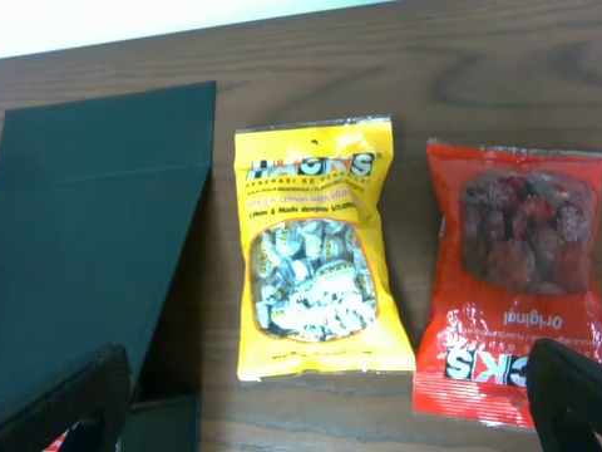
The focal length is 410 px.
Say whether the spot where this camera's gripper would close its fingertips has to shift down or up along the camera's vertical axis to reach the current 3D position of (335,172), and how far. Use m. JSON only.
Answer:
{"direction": "up", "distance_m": 0.070}

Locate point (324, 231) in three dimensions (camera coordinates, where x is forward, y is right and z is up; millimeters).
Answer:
(257, 15, -3)

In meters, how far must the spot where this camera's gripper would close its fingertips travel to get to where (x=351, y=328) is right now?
0.15

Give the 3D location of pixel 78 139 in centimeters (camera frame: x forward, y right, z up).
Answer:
(35.6, -19.0, 7.4)

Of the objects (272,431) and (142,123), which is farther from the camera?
(142,123)

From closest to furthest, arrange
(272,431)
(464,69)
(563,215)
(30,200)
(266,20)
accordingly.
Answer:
(563,215) → (272,431) → (464,69) → (30,200) → (266,20)

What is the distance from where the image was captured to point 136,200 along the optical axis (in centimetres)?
30.7

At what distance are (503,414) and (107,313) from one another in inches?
9.07

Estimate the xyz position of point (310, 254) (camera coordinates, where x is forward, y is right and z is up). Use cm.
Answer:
(25.7, 0.6, -1.8)

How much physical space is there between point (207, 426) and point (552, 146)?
300mm

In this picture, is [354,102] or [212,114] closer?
[354,102]

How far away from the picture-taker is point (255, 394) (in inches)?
10.50

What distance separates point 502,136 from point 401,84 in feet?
0.28

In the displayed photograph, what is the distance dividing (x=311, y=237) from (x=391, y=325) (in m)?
0.07

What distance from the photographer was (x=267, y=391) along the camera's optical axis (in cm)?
26.6

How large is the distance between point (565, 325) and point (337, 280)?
0.420 ft

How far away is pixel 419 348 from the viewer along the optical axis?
24.1 cm

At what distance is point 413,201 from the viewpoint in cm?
28.2

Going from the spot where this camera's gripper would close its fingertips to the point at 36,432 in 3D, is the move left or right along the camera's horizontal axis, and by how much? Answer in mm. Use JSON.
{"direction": "left", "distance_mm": 49}

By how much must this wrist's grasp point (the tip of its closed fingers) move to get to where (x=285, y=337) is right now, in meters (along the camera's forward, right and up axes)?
(0.157, -0.014, -0.034)

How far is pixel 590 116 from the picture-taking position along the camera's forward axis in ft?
0.90

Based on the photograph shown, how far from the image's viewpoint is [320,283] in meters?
0.25

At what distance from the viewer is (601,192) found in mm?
234

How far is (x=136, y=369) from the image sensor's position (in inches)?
8.17

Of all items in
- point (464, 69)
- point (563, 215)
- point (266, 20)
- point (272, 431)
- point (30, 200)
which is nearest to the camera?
point (563, 215)

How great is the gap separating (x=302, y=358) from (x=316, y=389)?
26 millimetres

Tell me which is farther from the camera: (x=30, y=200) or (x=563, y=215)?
(x=30, y=200)
